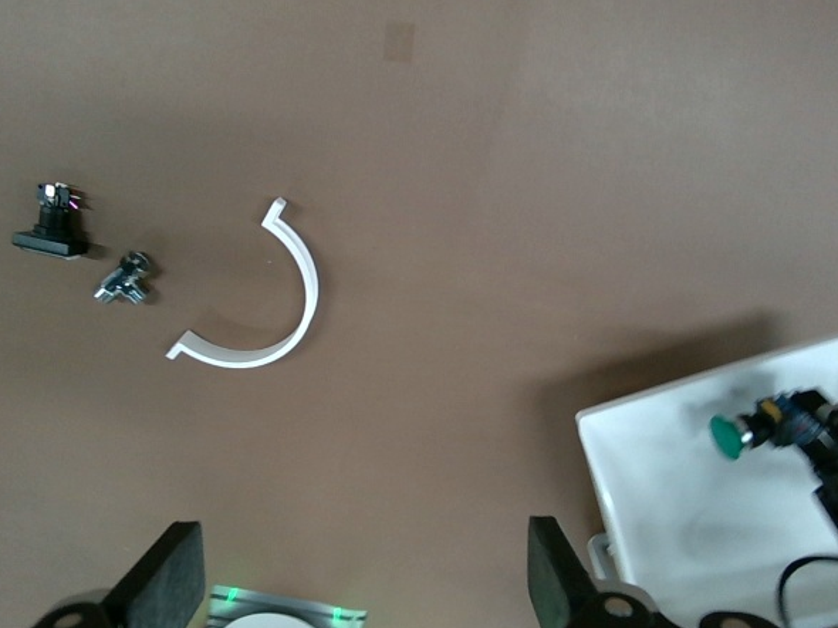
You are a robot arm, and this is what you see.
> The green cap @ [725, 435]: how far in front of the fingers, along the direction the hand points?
30.0 cm
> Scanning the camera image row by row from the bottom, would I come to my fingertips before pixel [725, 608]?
No
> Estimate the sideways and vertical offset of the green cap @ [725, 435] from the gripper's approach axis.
Right 28.5 cm and down 6.1 cm
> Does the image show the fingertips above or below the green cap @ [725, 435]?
Below
